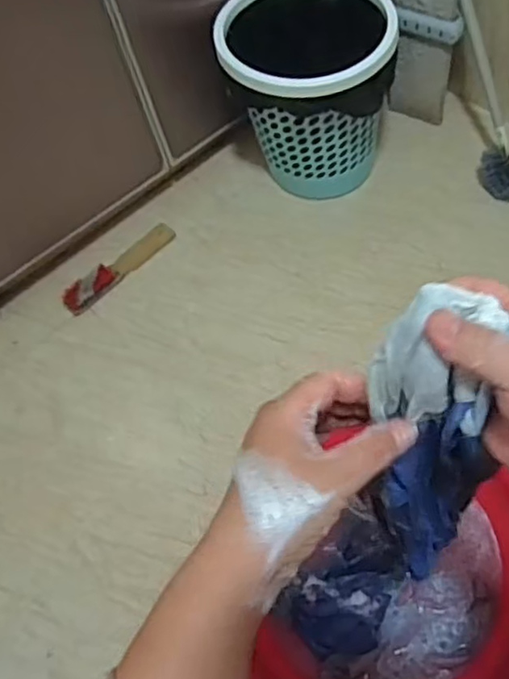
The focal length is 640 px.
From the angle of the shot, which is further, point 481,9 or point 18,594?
point 481,9

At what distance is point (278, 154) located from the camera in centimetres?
102.4

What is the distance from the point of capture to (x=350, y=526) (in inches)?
30.85

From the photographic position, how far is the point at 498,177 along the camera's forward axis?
3.256ft

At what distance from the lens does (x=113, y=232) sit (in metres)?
1.140

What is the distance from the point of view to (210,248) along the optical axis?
108.9cm

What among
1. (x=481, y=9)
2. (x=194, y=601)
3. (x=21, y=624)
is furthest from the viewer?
(x=481, y=9)

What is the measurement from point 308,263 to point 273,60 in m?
0.324

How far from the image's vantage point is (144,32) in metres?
1.013

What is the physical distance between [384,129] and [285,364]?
19.27 inches

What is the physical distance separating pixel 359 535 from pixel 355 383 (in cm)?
46.6

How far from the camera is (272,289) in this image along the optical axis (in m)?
1.032

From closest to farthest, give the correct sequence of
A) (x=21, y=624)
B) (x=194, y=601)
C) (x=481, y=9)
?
(x=194, y=601) → (x=21, y=624) → (x=481, y=9)

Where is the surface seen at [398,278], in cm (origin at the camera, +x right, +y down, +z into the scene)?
(23.0, -9.7, 98.7)

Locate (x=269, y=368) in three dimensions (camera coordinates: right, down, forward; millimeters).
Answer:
(26, 42, 961)

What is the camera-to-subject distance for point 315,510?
31.9cm

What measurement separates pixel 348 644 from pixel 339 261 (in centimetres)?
57.3

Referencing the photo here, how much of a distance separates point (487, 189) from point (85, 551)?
2.664ft

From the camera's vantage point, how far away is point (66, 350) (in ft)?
3.416

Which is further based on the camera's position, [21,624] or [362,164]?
[362,164]

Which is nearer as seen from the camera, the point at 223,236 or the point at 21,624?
the point at 21,624

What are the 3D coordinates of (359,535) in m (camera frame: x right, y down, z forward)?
(0.132, 0.242, 0.781)

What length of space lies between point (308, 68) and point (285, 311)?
0.395 m
